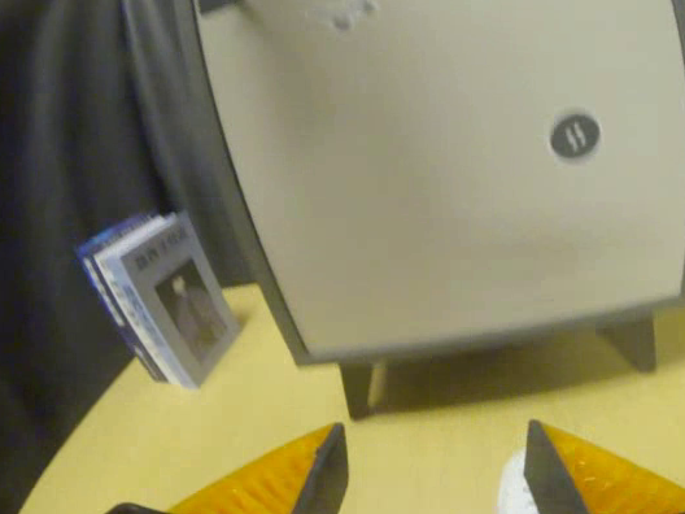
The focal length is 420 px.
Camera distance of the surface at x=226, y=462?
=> Estimated at 443 millimeters.
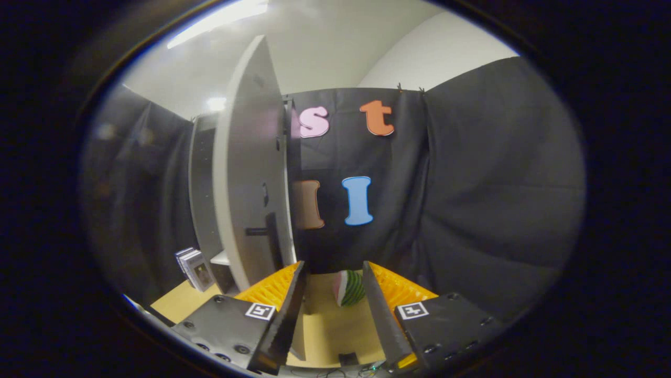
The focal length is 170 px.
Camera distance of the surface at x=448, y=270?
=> Estimated at 697 millimeters.
